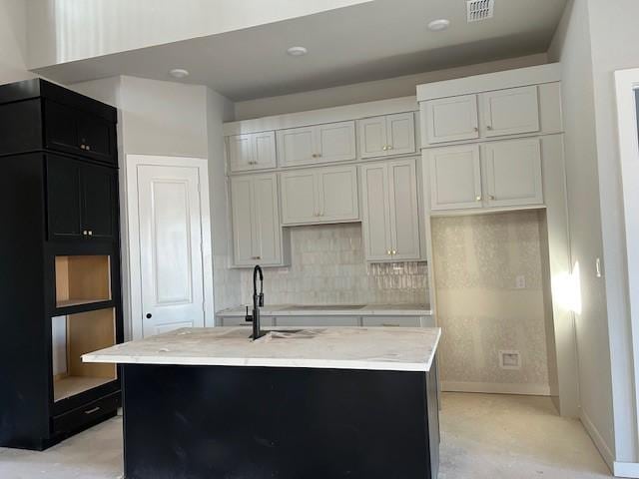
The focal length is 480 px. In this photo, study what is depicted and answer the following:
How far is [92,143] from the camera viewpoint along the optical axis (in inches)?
157

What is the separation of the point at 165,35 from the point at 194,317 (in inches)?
95.4

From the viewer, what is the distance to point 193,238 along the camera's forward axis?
4.50 m

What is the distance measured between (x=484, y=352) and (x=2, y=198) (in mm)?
4164

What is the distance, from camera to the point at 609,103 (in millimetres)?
2814

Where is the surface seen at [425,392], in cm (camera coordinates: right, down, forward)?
(50, 72, 229)

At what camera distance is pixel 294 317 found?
4398 millimetres

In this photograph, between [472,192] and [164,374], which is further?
[472,192]

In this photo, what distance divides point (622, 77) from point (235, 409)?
112 inches

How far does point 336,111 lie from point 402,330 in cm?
239

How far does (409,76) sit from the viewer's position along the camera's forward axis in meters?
4.62

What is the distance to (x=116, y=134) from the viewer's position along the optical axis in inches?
169

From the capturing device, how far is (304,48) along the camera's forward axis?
392 cm

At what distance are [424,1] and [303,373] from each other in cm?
254

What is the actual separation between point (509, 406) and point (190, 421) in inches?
105

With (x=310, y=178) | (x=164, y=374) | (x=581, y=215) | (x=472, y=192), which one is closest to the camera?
(x=164, y=374)

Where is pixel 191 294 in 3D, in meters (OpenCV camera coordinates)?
(-1.19, 0.51, 4.48)

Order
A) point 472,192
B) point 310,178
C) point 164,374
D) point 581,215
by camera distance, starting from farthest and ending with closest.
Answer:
point 310,178
point 472,192
point 581,215
point 164,374

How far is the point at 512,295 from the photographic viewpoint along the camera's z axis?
435cm

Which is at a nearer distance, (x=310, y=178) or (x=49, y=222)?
(x=49, y=222)

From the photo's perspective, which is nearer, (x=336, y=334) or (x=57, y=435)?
(x=336, y=334)

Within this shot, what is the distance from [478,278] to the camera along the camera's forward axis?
4.45 meters

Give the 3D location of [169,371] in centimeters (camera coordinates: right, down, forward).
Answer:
(-83, 73, 267)
